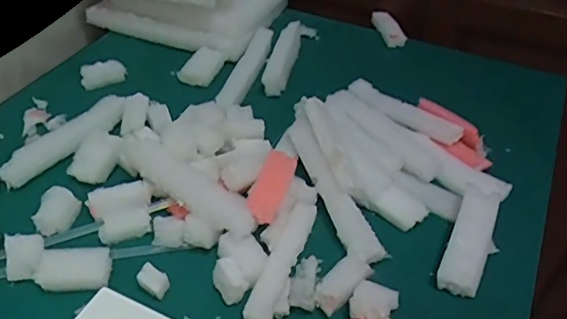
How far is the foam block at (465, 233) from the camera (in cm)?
47.3
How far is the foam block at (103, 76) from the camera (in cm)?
63.7
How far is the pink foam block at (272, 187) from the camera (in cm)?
49.3
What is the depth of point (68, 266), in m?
0.428
